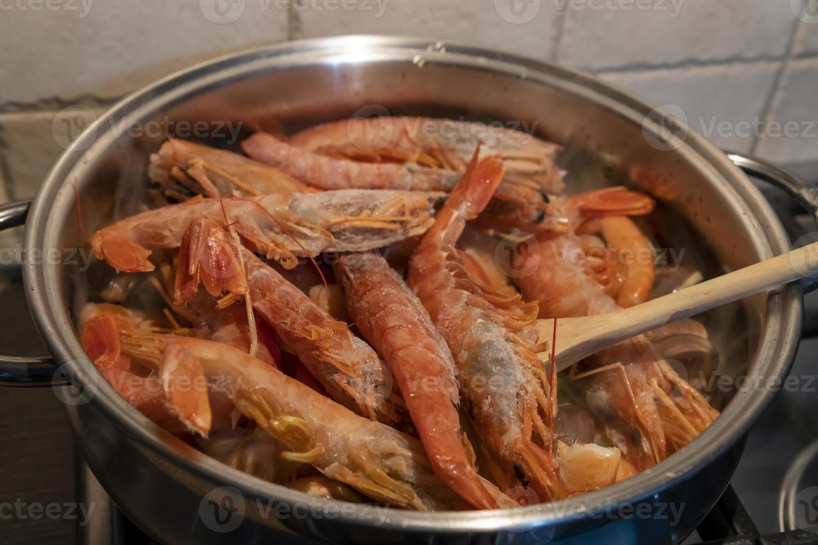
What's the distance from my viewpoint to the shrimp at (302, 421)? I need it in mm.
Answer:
353 millimeters
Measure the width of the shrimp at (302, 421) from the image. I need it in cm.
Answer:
2.4 centimeters
